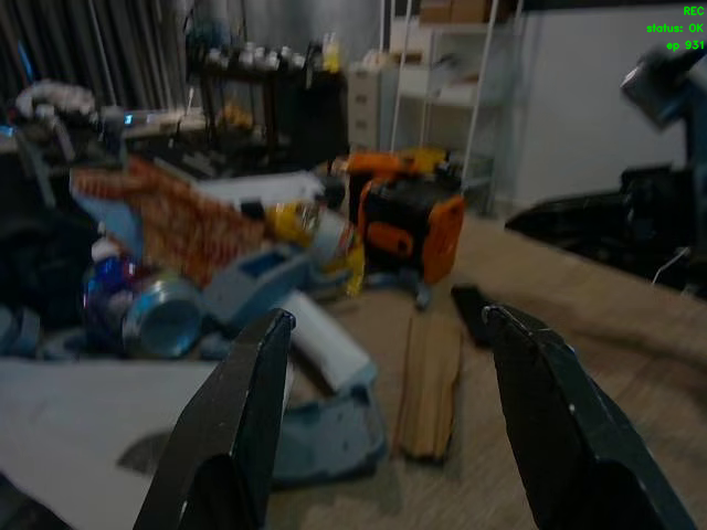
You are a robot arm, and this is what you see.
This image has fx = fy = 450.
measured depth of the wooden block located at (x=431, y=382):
31.5 centimeters.
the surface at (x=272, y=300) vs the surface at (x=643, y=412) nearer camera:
The surface at (x=643, y=412).
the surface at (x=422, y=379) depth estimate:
31.7 centimeters.
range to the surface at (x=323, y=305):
40.7 centimeters.
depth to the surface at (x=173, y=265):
35.8 centimeters.
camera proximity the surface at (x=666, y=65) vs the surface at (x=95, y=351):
The surface at (x=666, y=65).
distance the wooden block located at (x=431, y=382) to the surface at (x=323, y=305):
13.2 centimeters.
